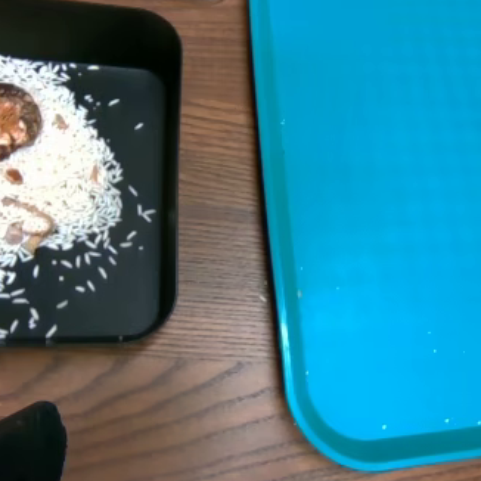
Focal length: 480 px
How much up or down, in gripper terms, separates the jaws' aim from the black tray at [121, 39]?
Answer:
65 millimetres up
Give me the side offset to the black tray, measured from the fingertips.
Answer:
101 millimetres to the left
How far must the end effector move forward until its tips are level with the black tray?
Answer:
236 millimetres
